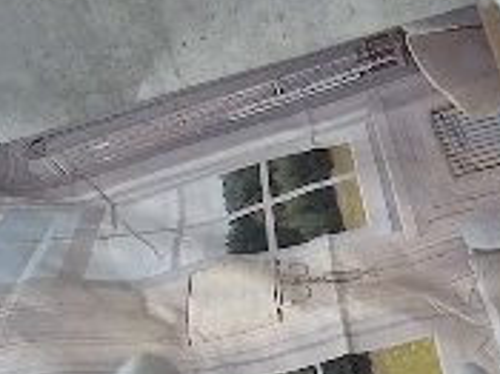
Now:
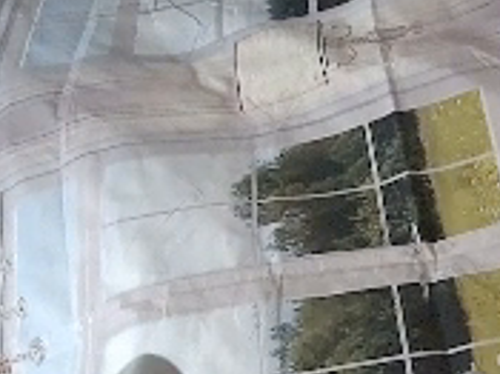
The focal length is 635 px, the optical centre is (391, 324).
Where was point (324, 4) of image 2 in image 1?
[283, 243]
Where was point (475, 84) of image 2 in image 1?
[430, 331]
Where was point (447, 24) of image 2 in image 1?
[402, 270]
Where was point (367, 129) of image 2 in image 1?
[318, 370]
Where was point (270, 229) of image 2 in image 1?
out of view
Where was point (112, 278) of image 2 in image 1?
out of view
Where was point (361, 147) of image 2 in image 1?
out of view
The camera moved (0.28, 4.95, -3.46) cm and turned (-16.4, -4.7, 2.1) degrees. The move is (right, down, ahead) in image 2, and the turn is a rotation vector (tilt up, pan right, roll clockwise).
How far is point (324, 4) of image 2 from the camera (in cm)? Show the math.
Match in image 1: (283, 243)
Lens distortion: small, but non-square pixels can throw off triangulation
Depth ~ 76.6 cm
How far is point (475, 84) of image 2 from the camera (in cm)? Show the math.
Match in image 1: (430, 331)
Lens distortion: small, but non-square pixels can throw off triangulation
Depth ~ 66.8 cm
